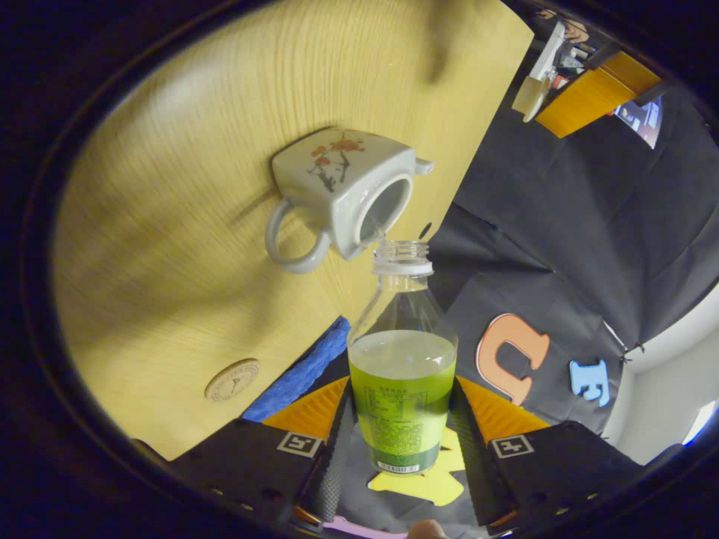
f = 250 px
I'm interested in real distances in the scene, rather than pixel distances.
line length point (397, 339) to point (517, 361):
0.70 m
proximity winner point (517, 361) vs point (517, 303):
point (517, 361)
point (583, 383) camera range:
0.52 m
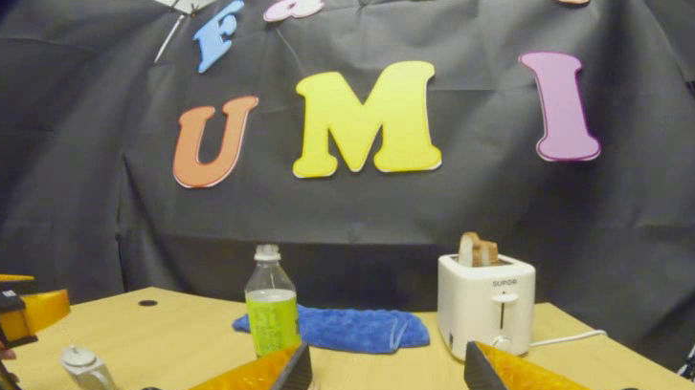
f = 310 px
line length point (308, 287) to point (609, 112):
0.75 m
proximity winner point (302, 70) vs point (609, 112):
point (609, 112)
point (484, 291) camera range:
0.32 m
